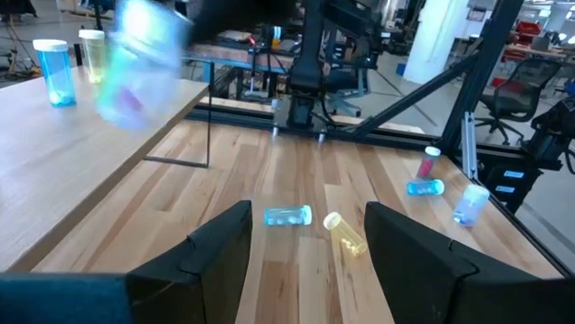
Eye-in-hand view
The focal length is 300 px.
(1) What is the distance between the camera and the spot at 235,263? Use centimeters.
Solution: 8.1cm.
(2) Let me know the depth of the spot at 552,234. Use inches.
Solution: 78.2in.
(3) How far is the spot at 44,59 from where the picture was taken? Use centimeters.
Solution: 28.5cm.
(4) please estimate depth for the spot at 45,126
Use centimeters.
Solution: 26.5cm.
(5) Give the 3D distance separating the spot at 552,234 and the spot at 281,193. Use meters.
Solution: 2.380m.
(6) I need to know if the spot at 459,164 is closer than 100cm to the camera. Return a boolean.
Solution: True
